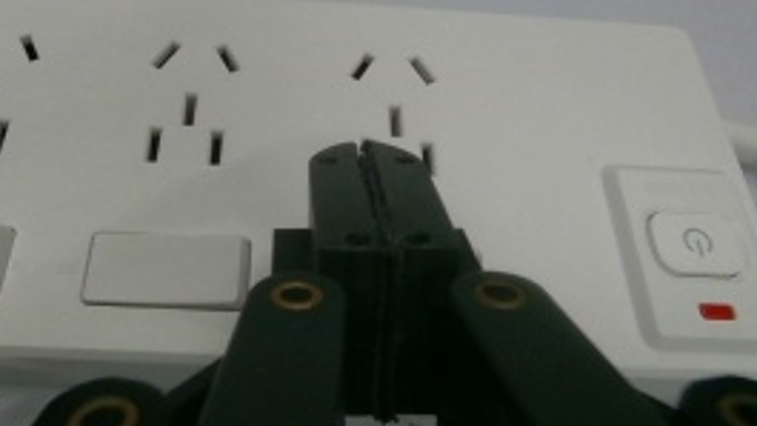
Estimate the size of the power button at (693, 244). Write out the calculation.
Actual size ≈ 1.8 cm
Edges: (652, 244), (741, 244)
Size in pixels = 741 − 652 = 89 px
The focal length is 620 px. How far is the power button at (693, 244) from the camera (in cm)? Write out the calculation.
Distance from the camera = focal length × actual size / size in pixels = 620 × 1.8 / 89 = 12.5 cm
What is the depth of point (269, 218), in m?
0.120
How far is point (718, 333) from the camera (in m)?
0.113
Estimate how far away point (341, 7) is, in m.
0.148
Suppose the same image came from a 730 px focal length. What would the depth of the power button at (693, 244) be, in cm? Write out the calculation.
Distance from the camera = focal length × actual size / size in pixels = 730 × 1.8 / 89 = 14.8 cm
